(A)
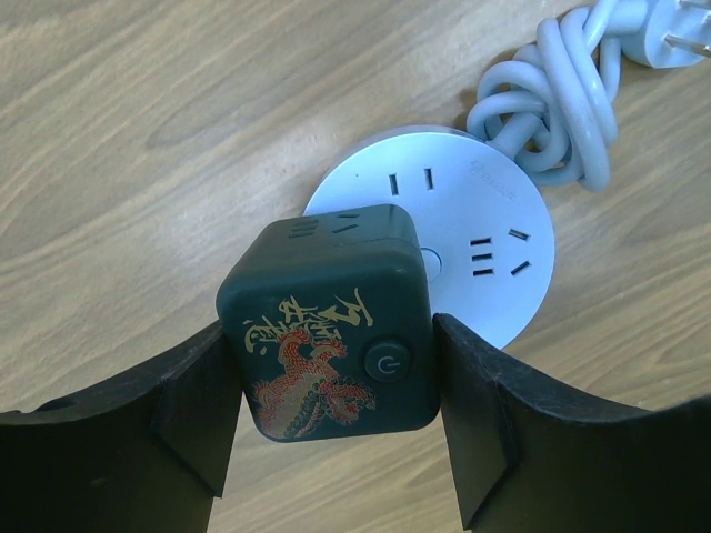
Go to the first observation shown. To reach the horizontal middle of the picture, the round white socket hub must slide left.
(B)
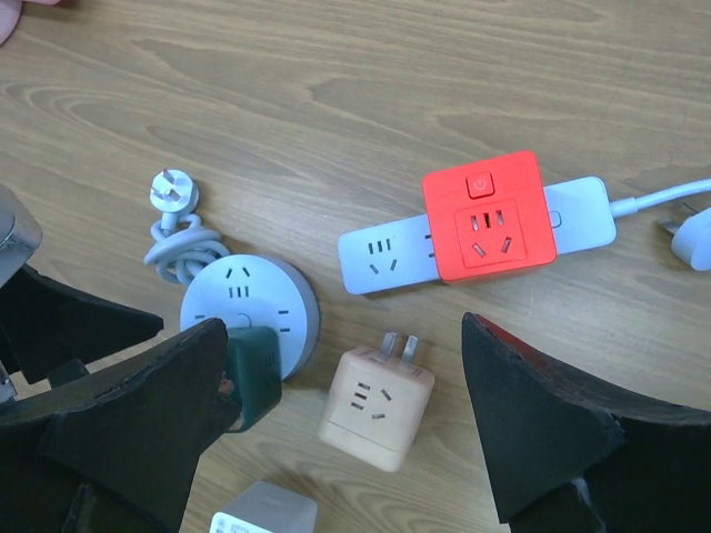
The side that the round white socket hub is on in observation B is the left.
